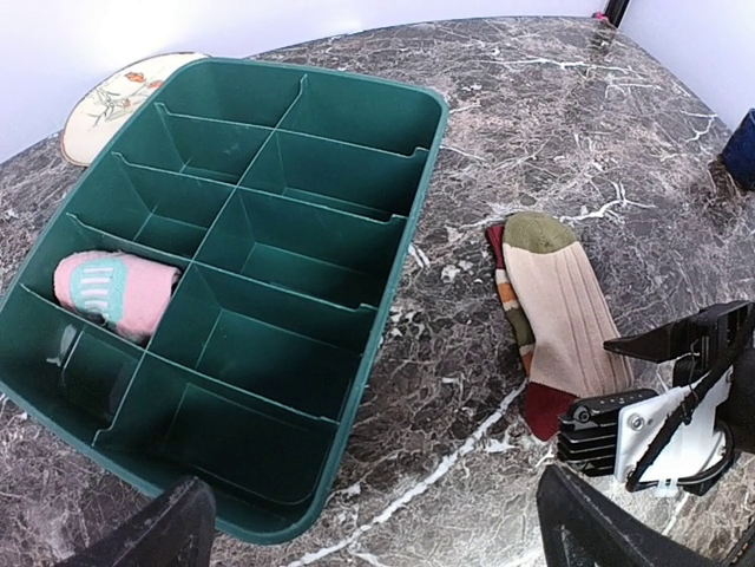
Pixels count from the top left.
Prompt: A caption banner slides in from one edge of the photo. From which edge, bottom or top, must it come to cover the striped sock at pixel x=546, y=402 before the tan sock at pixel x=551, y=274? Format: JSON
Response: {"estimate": "bottom"}

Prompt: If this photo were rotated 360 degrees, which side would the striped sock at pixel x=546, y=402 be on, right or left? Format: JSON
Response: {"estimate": "right"}

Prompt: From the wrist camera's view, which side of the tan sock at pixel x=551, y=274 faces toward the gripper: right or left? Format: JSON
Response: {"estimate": "left"}

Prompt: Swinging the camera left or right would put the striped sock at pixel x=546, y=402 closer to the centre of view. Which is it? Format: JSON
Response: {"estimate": "right"}

